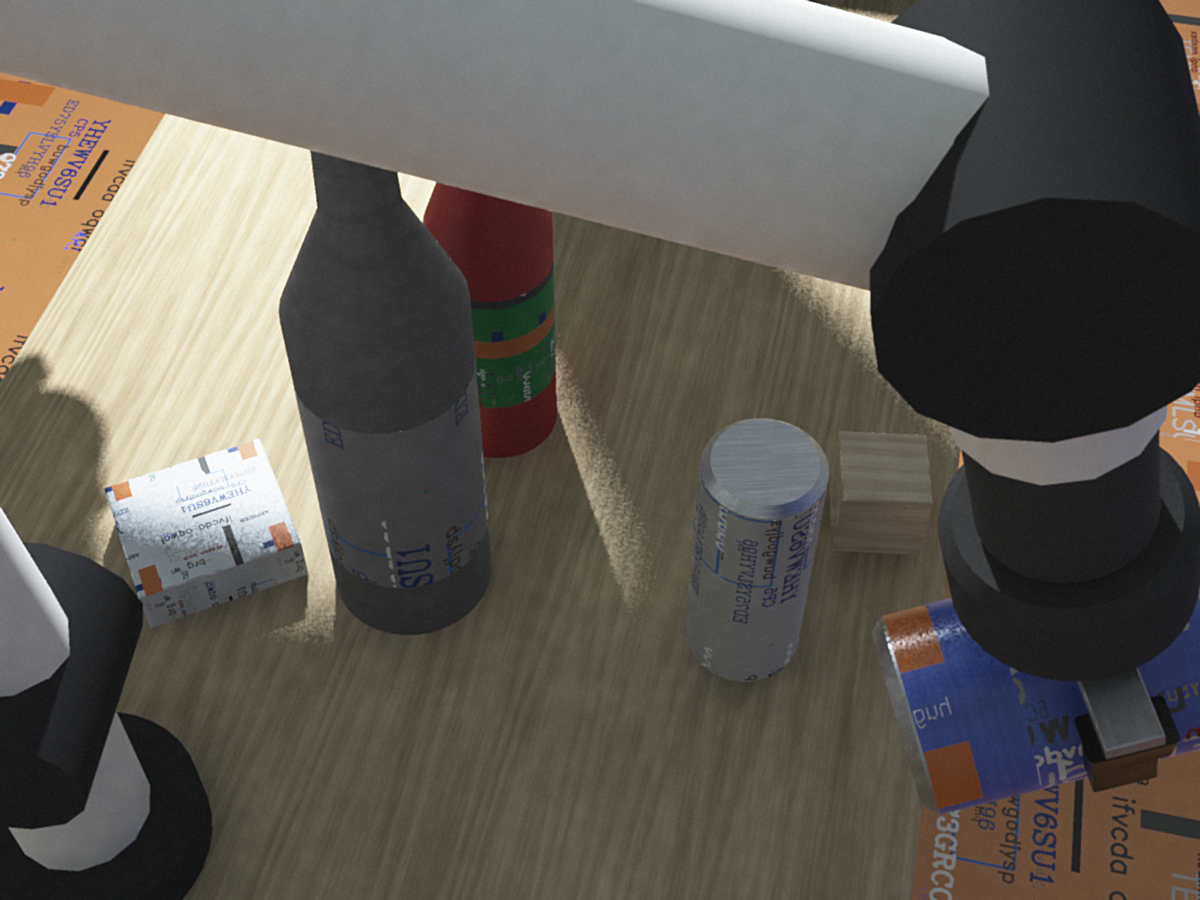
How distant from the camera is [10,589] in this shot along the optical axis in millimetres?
530

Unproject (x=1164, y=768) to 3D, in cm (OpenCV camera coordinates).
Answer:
(49.8, 28.1, 142.2)

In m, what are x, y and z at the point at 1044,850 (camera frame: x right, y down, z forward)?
(0.379, 0.341, 1.373)

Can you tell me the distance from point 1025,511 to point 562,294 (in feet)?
1.71

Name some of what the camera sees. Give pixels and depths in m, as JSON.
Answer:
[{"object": "can", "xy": [753, 546], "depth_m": 0.660}, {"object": "box", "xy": [206, 532], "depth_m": 0.767}]

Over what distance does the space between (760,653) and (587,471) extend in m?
0.15

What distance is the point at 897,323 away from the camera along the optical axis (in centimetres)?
33.2

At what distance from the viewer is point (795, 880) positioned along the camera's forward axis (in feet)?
2.25

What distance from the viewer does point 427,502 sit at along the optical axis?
0.69m

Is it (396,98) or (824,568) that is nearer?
(396,98)

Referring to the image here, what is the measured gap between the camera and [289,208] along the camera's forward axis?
948 millimetres

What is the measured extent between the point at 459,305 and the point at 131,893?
0.27 meters

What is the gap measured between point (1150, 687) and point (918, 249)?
0.744ft

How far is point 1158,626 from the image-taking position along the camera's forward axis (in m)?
0.44

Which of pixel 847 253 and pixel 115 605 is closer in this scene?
pixel 847 253

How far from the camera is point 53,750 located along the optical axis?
553mm

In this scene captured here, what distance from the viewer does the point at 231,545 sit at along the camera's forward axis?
76.2cm

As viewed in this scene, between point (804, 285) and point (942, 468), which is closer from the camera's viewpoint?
point (942, 468)
